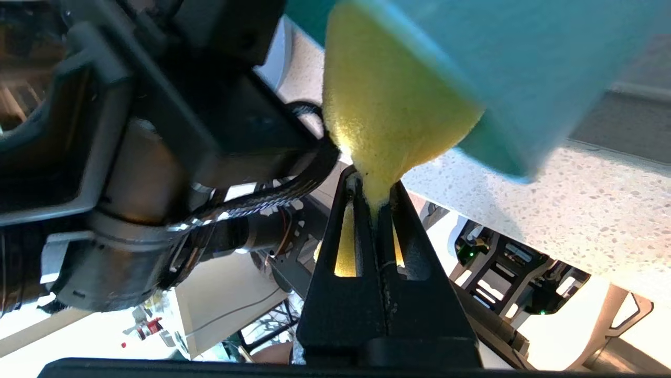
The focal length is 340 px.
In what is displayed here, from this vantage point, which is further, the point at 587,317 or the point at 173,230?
the point at 587,317

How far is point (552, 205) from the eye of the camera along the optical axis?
0.292 meters

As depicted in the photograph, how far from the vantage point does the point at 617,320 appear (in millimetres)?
887

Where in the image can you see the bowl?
(513, 63)

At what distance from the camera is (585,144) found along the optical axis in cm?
26.9

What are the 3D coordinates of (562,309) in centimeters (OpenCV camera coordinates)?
(64.2, 33.3, 93.4)

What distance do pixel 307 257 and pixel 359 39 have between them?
1.686ft

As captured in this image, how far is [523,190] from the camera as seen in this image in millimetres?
306

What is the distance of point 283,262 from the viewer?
615mm

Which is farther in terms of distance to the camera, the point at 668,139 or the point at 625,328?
the point at 625,328

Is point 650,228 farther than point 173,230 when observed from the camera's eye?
Yes

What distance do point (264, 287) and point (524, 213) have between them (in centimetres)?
193.1

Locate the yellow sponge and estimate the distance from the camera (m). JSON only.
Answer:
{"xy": [388, 105], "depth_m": 0.102}

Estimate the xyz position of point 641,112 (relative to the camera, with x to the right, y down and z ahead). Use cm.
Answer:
(32.0, -8.1, 34.5)

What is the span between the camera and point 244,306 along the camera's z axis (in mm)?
1888

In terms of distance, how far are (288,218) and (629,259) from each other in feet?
1.461

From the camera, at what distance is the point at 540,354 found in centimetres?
102.4

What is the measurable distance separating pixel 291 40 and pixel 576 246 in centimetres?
39.8

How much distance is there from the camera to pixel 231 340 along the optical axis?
6.598 feet
